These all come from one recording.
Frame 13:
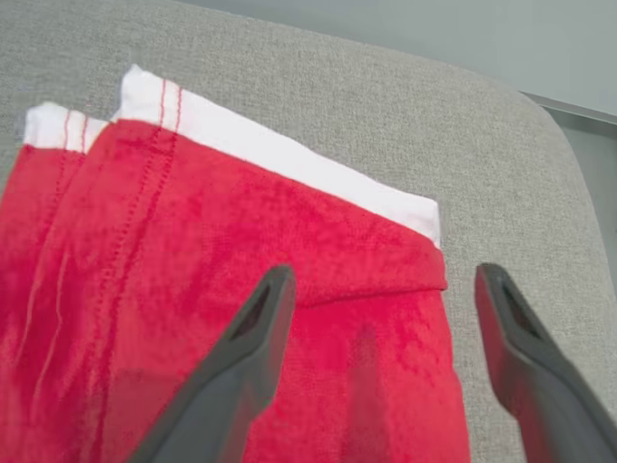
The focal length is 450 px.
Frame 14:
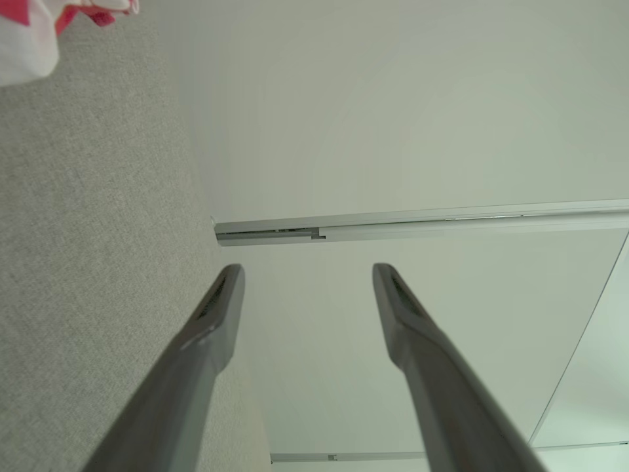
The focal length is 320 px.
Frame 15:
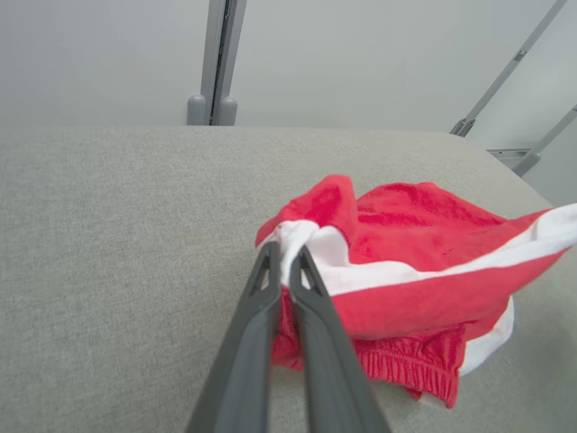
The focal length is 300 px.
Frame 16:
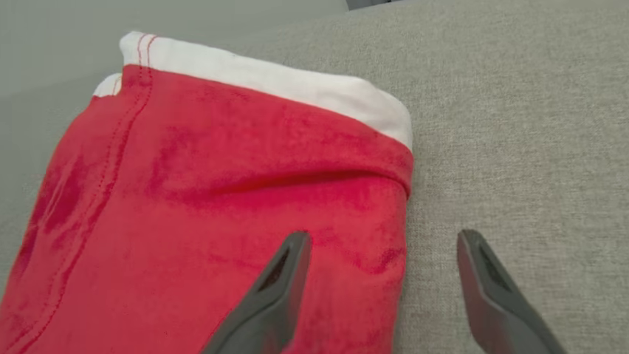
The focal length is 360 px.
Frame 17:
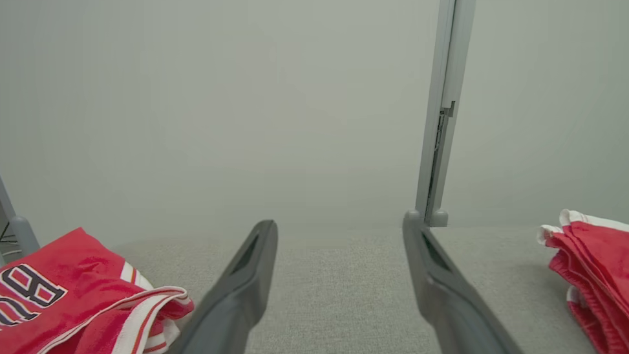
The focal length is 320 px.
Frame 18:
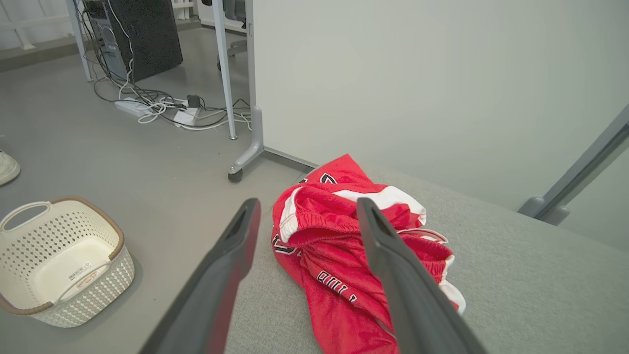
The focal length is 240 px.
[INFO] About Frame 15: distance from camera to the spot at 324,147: 0.40 metres
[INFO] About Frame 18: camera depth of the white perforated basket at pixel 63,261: 0.60 metres
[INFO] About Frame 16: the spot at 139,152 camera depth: 0.16 metres
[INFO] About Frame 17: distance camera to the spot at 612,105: 0.66 metres
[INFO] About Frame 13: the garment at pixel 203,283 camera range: 0.18 metres
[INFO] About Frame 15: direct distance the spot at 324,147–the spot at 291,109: 0.41 metres
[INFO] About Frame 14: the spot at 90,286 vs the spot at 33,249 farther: the spot at 90,286
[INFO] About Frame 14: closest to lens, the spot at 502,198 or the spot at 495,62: the spot at 495,62
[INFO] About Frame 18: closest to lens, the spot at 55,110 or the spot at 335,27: the spot at 335,27
